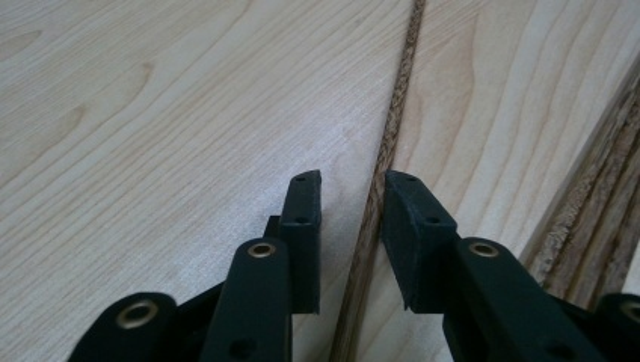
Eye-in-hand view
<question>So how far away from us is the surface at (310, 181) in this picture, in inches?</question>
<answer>Estimated at 3.6 inches.</answer>
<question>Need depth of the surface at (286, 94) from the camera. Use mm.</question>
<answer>137 millimetres from the camera.</answer>
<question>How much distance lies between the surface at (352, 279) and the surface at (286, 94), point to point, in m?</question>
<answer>~0.079 metres</answer>
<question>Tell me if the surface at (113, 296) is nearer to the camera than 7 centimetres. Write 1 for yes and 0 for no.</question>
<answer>0</answer>
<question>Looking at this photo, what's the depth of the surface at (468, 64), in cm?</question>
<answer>Looks like 14.4 centimetres.</answer>
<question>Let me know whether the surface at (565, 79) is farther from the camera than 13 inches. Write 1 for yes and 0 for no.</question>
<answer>0</answer>
